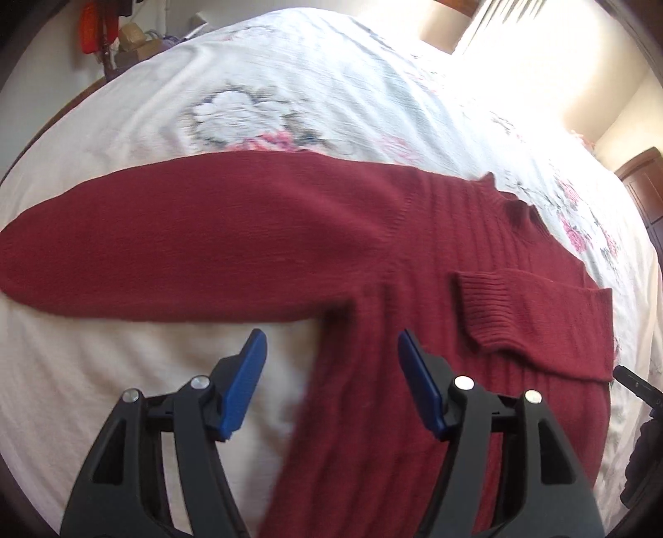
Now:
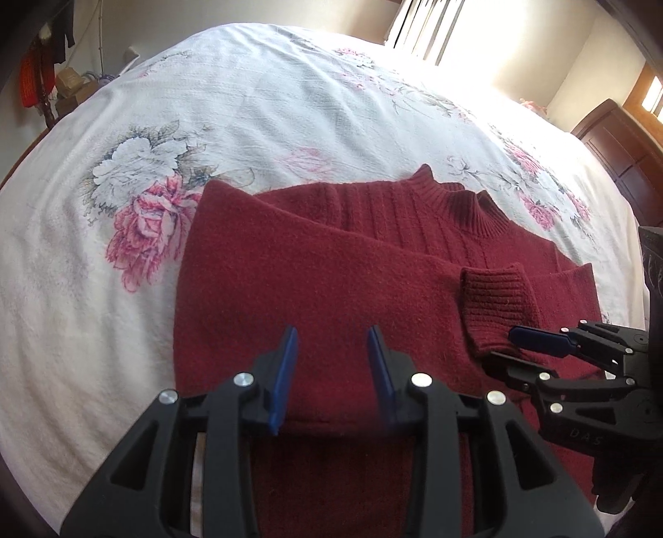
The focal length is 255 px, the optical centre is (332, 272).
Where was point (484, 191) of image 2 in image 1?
[533, 206]
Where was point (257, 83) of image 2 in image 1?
[344, 70]
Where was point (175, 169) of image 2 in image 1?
[283, 125]
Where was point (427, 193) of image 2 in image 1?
[490, 195]
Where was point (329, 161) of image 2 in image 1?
[414, 152]
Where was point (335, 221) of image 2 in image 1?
[424, 199]
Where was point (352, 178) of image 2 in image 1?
[433, 169]
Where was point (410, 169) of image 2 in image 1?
[477, 174]
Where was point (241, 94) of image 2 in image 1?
[330, 77]
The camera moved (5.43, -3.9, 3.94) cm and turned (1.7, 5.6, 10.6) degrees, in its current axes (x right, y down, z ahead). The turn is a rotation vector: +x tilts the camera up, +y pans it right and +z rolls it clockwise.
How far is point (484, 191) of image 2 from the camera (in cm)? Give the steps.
In image 1: (533, 206)
Lens distortion: too large to triangulate
Depth ≈ 29.3 cm
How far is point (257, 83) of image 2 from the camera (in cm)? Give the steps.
In image 1: (344, 70)
Lens distortion: too large to triangulate
Depth ≈ 38.7 cm
